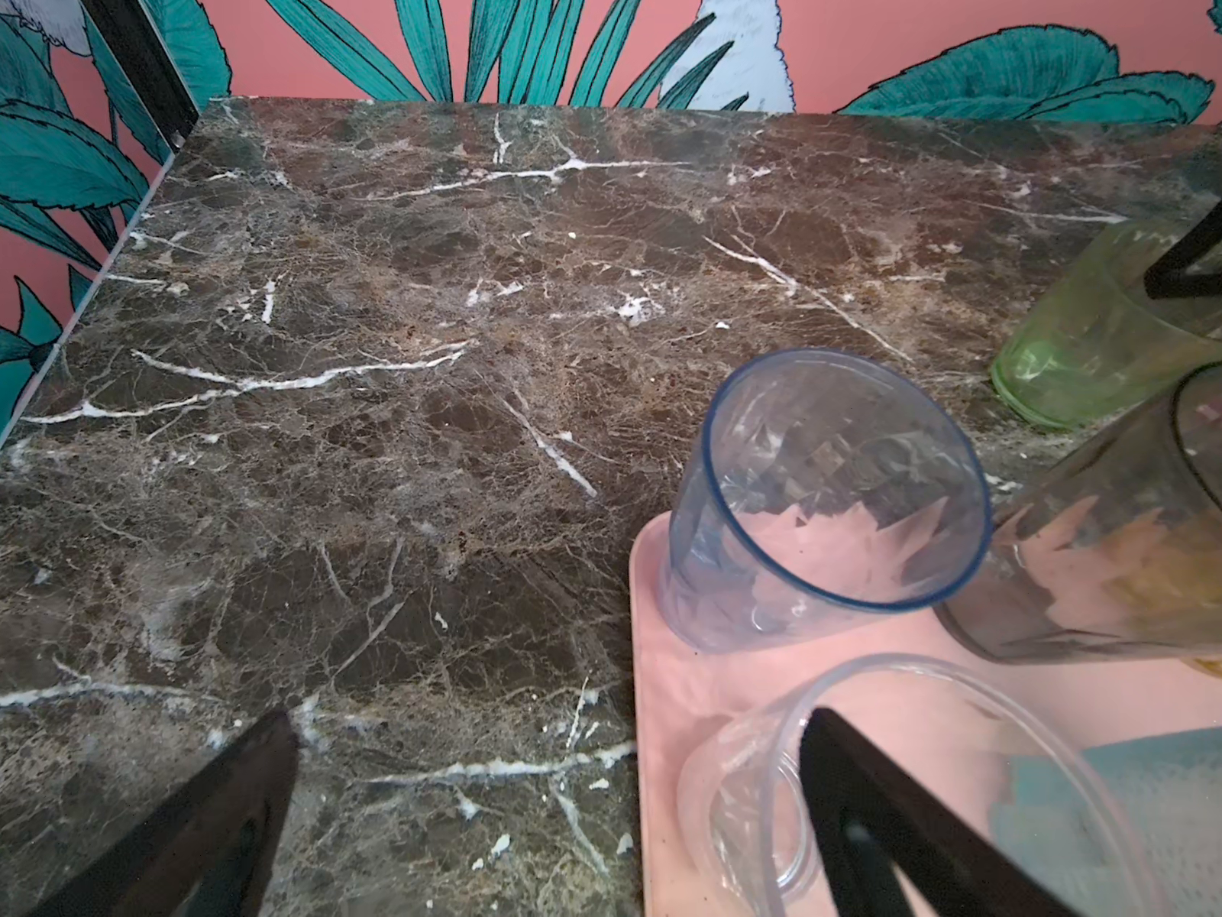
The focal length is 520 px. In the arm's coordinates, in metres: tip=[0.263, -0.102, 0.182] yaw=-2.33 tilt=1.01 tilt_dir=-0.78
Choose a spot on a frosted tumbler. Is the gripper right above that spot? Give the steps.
Frosted tumbler: pixel (871, 453)
Where the gripper would land: (527, 765)
Gap right in the picture: about 0.119 m
Gap up in the picture: about 0.084 m
Picture right, in the arm's axes = (cos(yaw), sin(yaw)) = (cos(-2.33), sin(-2.33)) = (-0.688, -0.725)
Picture up, in the arm's axes = (-sin(yaw), cos(yaw)) = (0.725, -0.688)
Move = gap right * picture right + gap up * picture up = 0.119 * (-0.688, -0.725) + 0.084 * (0.725, -0.688) = (-0.021, -0.144) m
New position = tip + move = (0.263, -0.102) + (-0.021, -0.144) = (0.242, -0.246) m
Distance to move = sqrt((-0.021)^2 + (-0.144)^2) = 0.146 m
Lined up (within 0.02 m)? 0.146 >= 0.02, so no
